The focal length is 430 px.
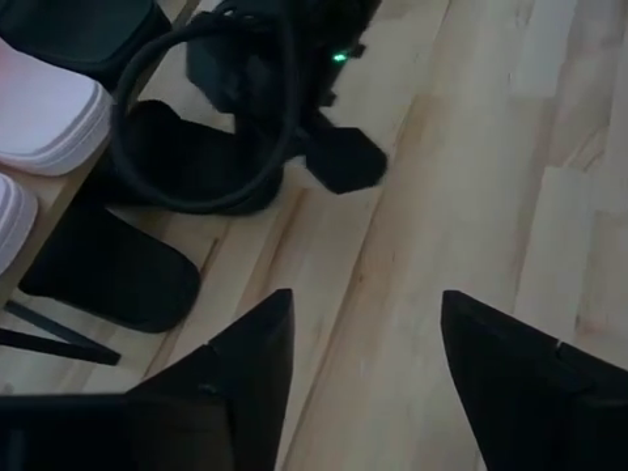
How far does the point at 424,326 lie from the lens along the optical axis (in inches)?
13.84

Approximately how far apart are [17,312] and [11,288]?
0.665 ft

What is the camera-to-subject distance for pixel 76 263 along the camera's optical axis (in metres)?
0.42

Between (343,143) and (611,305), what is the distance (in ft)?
0.82

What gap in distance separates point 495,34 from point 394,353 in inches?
14.44

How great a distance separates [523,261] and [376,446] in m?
0.20

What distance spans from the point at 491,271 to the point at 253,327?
0.32m

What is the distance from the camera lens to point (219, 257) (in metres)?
0.43

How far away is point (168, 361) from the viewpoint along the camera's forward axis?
394 millimetres

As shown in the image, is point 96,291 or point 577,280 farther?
point 96,291

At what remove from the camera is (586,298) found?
0.33 metres

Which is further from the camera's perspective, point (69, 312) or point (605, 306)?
point (69, 312)

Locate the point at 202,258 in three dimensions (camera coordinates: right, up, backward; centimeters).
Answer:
(-11.2, -2.3, -43.0)

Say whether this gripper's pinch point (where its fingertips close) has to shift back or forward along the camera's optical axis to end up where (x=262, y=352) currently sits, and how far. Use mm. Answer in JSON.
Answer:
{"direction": "back", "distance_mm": 36}

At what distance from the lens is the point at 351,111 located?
0.46 m

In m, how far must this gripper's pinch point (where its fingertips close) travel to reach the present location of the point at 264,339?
0.04

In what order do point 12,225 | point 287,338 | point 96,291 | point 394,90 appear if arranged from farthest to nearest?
point 394,90 > point 96,291 > point 12,225 > point 287,338

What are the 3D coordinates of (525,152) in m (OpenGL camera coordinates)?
(0.201, 0.079, -0.394)

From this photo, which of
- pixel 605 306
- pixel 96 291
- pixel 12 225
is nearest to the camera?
pixel 12 225

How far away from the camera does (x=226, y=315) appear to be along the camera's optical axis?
39.8 cm

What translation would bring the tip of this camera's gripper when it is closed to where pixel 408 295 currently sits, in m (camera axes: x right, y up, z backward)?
(0.068, -0.032, -0.257)

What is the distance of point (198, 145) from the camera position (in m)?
0.46

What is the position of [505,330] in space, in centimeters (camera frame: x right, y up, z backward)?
(3.7, -1.8, -7.9)

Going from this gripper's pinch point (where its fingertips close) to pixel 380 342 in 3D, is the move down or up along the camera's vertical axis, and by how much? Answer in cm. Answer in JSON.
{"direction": "down", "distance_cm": 7.0}

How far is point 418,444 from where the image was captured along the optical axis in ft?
1.04

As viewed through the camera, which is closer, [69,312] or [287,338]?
[287,338]
